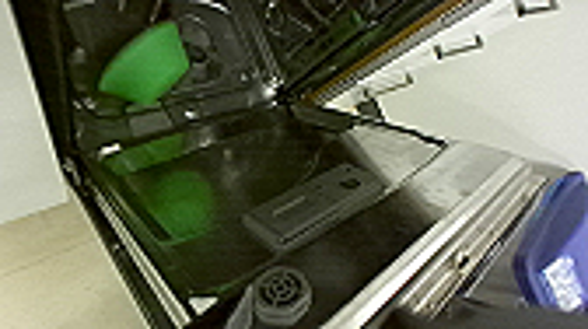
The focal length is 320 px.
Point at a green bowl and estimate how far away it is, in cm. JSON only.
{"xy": [148, 68], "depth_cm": 73.9}
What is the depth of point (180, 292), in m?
0.32
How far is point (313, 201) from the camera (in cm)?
42.5
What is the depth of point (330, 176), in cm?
47.8
